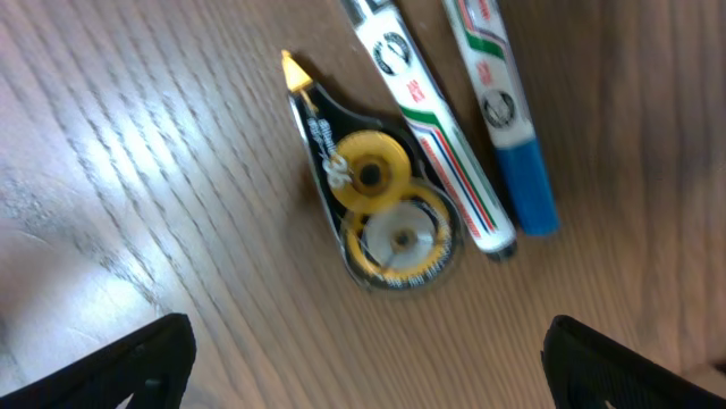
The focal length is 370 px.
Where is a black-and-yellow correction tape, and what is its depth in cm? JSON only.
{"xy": [394, 217], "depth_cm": 13.5}
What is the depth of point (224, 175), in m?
0.14
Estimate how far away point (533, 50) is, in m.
0.14
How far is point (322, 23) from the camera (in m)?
0.12
